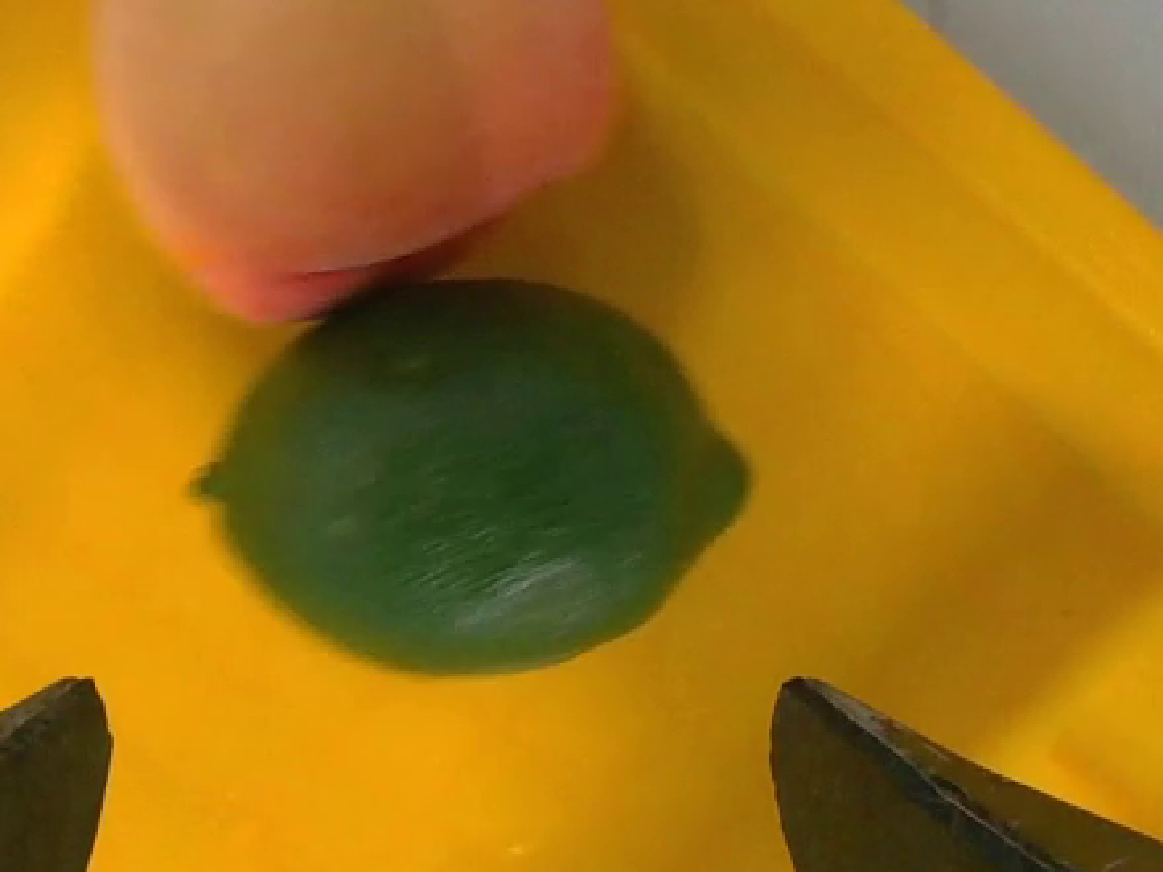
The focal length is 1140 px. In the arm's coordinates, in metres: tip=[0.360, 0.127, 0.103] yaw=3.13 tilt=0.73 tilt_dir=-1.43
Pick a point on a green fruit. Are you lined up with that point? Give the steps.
Green fruit: pixel (477, 476)
Spot straight below the gripper: (467, 645)
Error right in the picture ≈ 0.002 m
Error up in the picture ≈ 0.028 m
Picture right, in the arm's axes = (cos(yaw), sin(yaw)) = (cos(3.13), sin(3.13)) = (-1.000, 0.012)
Picture up, in the arm's axes = (-sin(yaw), cos(yaw)) = (-0.012, -1.000)
Move = error right · picture right + error up · picture up = 0.002 · (-1.000, 0.012) + 0.028 · (-0.012, -1.000) = (-0.002, -0.028) m
New position = tip + move = (0.360, 0.127) + (-0.002, -0.028) = (0.358, 0.099) m
Length of the move = √((-0.002)² + (-0.028)²) = 0.028 m
Lined up (within 0.02 m)? 0.028 ≥ 0.02, so no
